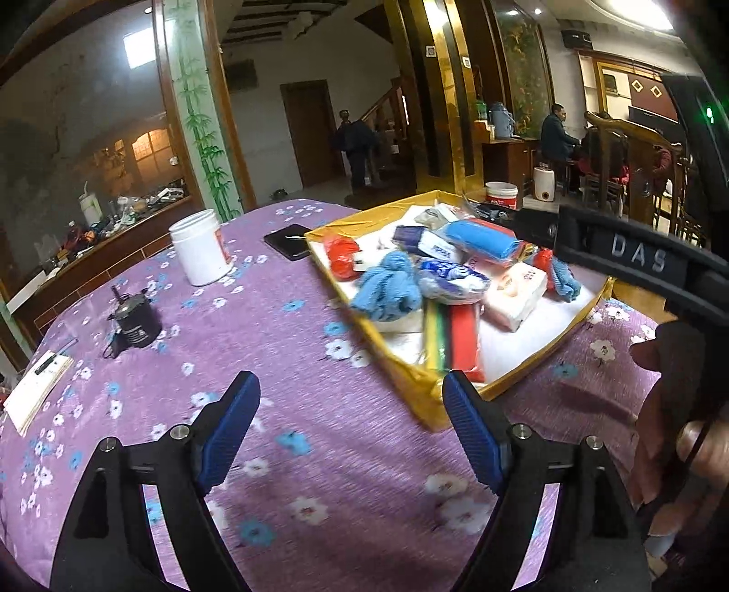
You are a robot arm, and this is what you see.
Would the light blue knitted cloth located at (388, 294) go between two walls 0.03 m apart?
no
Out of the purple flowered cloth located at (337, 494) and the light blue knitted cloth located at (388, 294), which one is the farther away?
the light blue knitted cloth
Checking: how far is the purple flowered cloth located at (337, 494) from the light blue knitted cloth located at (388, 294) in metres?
0.138 m
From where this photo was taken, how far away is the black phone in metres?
0.482 m
